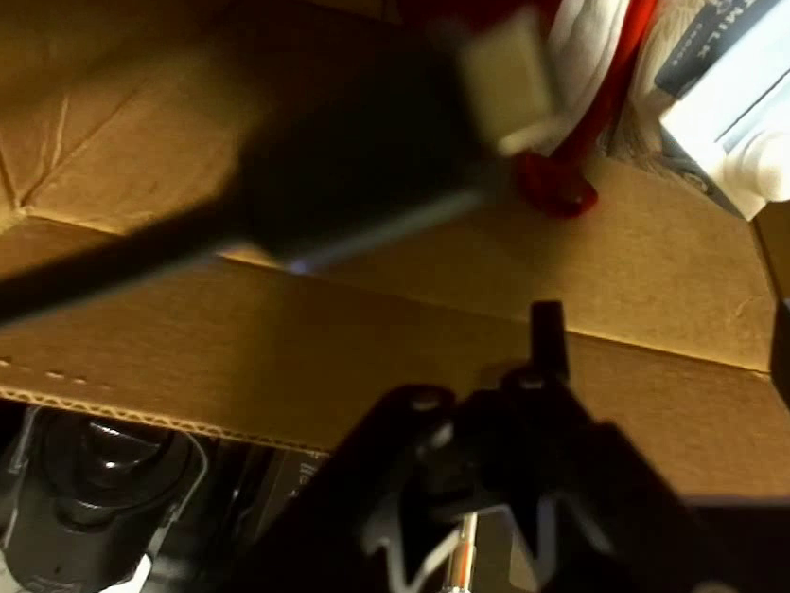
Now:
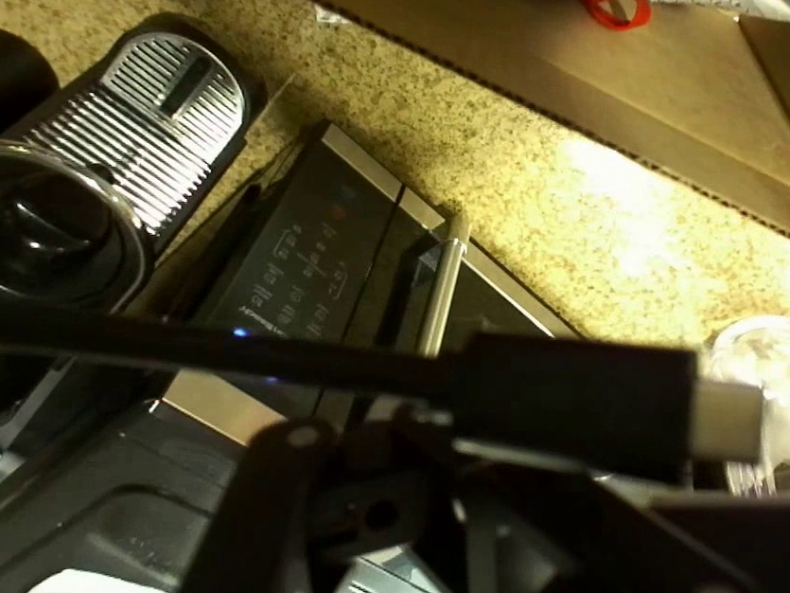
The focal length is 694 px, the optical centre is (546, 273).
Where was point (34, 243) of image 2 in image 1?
[110, 463]
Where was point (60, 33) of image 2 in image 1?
hidden
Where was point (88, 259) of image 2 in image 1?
[161, 456]
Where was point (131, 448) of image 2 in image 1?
out of view
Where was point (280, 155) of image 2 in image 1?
hidden
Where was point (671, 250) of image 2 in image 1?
hidden
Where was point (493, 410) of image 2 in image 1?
on the gripper
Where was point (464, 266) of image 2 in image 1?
hidden
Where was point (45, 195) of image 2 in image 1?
hidden
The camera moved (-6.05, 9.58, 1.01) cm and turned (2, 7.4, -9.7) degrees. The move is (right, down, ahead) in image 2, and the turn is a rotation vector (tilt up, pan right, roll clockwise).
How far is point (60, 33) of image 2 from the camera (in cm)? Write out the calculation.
Match in image 1: hidden, so can't triangulate
Depth ≈ 52.2 cm
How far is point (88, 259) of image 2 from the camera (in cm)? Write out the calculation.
Match in image 1: (161, 456)
Lens distortion: small
Without the rotation = (161, 456) rotated by (-2, -7.4, 9.7) degrees = (-1, 417)
Disparity in y = 417 − 259 = 158 px
Pixels from centre = 417 − 273 = 144 px
Depth = (focal length × move down − pixels from centre × move ahead) / disparity = (694 × 9.58 − 144 × 1.01) / 158 = (6648.52 − 145.44) / 158 = 6503.08 / 158 = 41.2 cm
